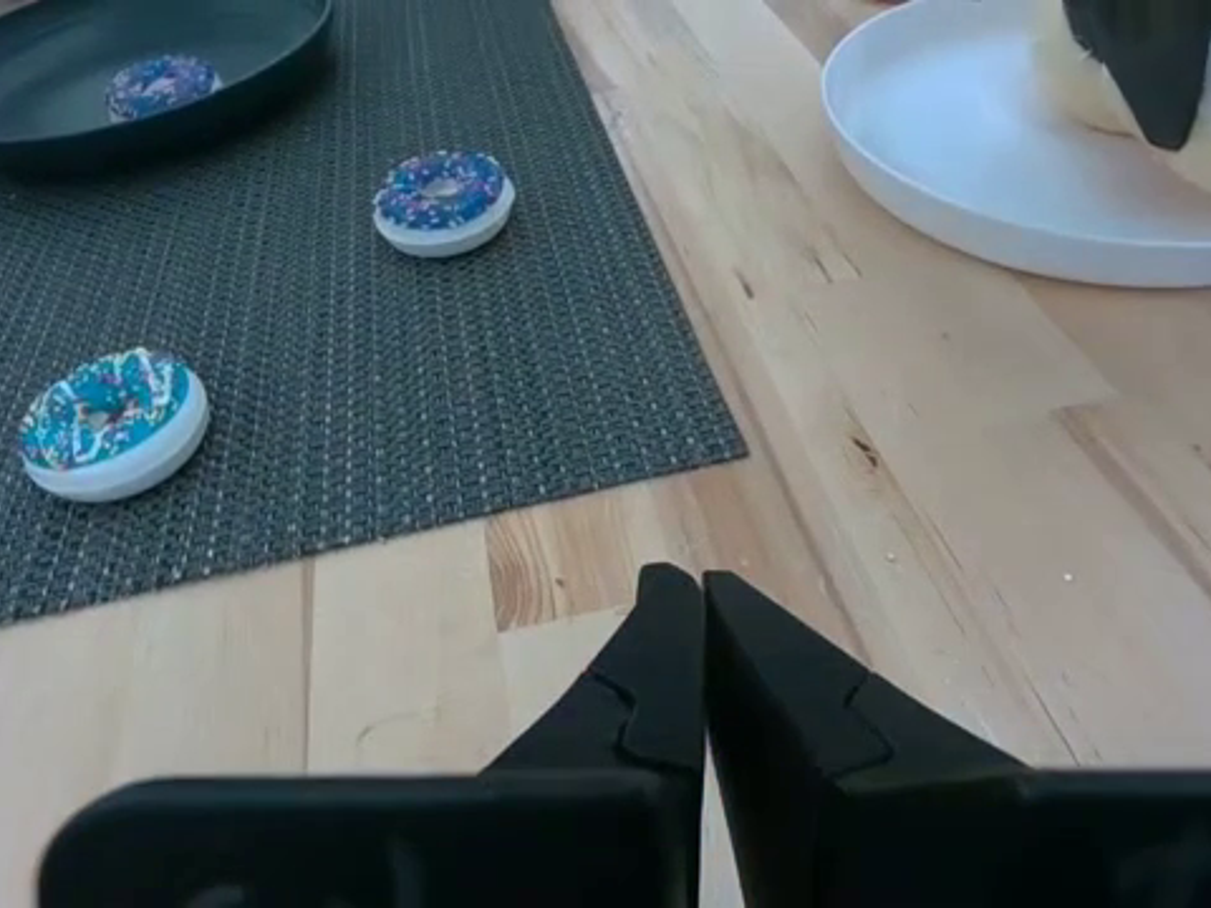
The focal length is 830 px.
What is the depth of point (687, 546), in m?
0.200
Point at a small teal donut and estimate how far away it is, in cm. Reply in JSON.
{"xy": [109, 404], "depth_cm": 22.5}
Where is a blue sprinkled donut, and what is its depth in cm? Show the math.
Pixel: (160, 84)
Edge pixels: (107, 101), (210, 67)
Apparent size = sqrt((210 - 107)^2 + (101 - 67)^2) = 108 px
Real size ≈ 4.5 cm
Depth = focal length * real size / apparent size = 830 * 4.5 / 108 = 34.6 cm
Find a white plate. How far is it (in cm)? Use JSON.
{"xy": [1048, 197], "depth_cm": 27.5}
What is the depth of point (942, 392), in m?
0.228
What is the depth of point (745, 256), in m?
0.276
